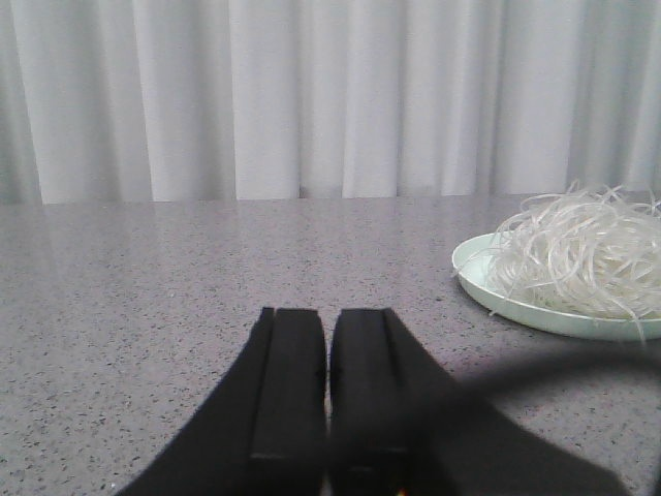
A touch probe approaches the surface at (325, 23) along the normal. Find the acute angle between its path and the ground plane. 6 degrees
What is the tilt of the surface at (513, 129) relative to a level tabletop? 89 degrees
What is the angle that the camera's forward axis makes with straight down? 71 degrees
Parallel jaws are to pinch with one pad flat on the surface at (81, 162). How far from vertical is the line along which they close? 86 degrees
